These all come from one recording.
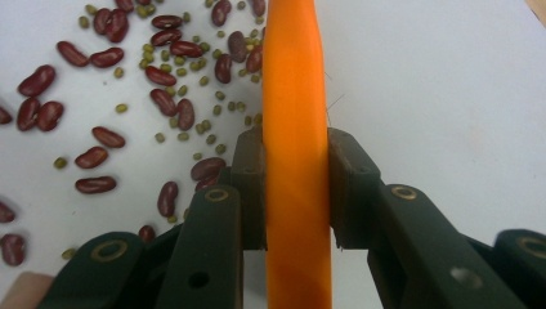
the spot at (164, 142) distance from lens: 14.0 cm
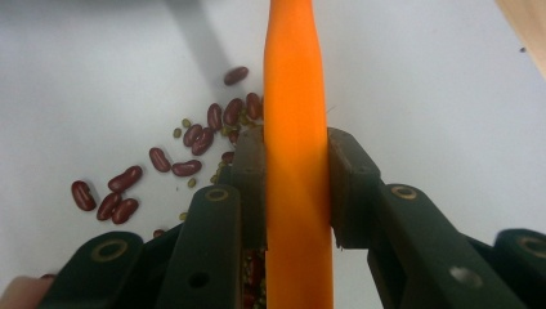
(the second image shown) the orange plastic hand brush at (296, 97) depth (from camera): 8.3 cm
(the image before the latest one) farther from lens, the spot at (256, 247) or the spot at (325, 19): the spot at (325, 19)
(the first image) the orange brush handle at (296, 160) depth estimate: 8.1 cm
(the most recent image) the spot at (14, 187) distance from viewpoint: 13.5 cm
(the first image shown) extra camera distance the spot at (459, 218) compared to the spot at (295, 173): 10.7 cm
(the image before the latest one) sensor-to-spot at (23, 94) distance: 12.4 cm
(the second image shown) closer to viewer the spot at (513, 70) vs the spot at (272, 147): the spot at (272, 147)
